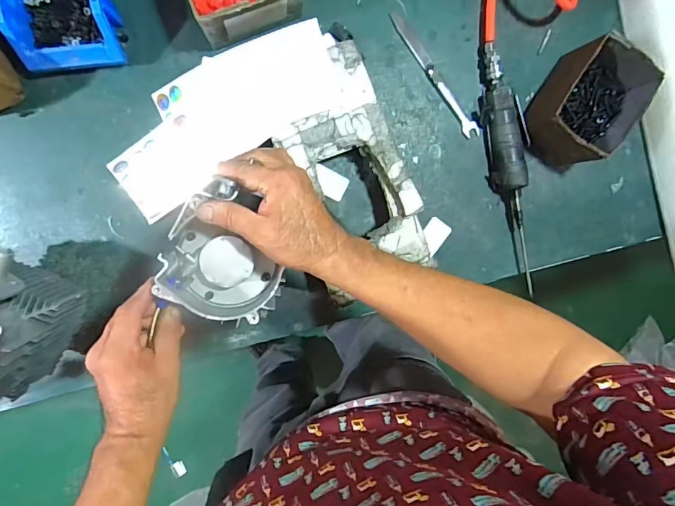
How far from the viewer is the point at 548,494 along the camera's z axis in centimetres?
23.6

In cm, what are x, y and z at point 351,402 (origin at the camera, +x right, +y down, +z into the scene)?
(1.7, 17.8, 52.9)

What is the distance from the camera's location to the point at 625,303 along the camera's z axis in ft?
5.005

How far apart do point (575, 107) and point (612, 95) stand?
0.053 m

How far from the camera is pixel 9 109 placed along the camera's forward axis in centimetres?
58.7

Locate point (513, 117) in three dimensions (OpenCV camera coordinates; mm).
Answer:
(246, -188, 614)

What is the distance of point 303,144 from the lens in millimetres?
563

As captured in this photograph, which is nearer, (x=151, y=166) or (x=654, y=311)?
(x=151, y=166)

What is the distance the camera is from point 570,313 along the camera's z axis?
148.1 centimetres

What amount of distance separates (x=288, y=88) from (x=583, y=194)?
46.6 cm

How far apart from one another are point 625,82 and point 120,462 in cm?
74.2

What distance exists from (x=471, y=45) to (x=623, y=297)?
1.287 m

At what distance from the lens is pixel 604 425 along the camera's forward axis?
10.45 inches

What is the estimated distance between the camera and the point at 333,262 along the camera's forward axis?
0.400 metres

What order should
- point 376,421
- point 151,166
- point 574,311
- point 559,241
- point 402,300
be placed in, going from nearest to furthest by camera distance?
point 402,300 < point 376,421 < point 151,166 < point 559,241 < point 574,311

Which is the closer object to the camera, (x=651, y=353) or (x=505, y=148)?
(x=505, y=148)

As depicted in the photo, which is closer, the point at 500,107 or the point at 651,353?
the point at 500,107

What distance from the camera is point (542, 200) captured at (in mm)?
661

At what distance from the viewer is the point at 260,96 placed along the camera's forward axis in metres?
0.561

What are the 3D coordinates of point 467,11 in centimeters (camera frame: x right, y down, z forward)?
(18.1, -33.5, 61.4)

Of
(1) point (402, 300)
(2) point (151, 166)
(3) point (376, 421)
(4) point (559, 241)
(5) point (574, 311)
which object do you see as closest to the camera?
(1) point (402, 300)

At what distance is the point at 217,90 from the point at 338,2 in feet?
0.683

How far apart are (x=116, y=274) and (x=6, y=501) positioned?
1.373 meters
